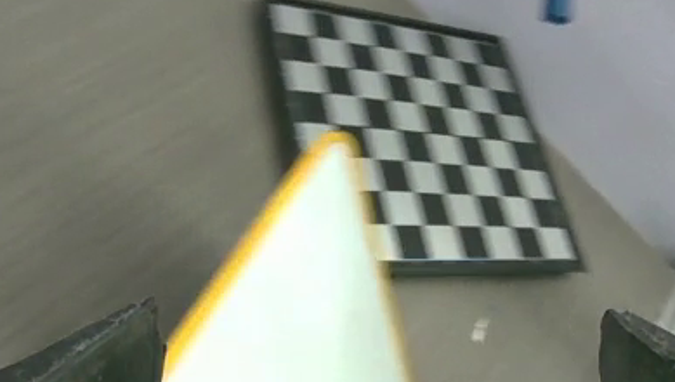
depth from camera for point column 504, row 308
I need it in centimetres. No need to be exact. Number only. 73
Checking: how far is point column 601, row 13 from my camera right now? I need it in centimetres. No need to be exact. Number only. 82
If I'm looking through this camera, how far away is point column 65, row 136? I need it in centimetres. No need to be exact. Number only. 62
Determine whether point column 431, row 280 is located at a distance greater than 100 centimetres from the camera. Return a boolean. false
